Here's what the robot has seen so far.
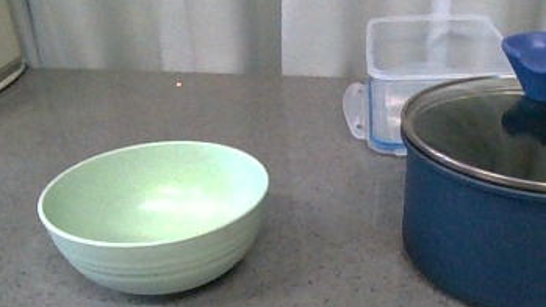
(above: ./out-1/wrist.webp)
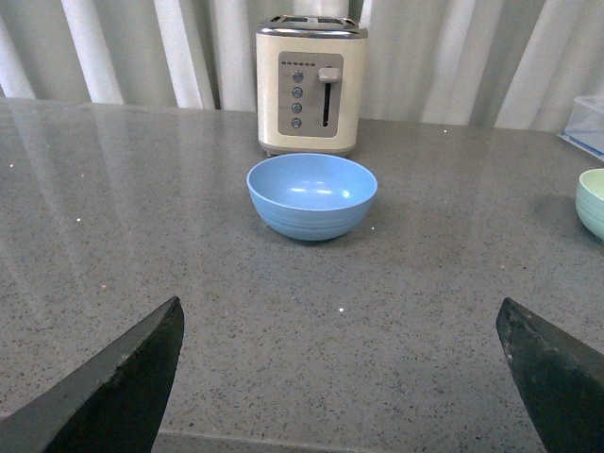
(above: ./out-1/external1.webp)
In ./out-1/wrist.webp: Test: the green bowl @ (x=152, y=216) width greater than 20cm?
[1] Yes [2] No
2
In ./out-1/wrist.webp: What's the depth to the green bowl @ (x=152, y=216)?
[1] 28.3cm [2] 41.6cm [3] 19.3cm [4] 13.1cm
2
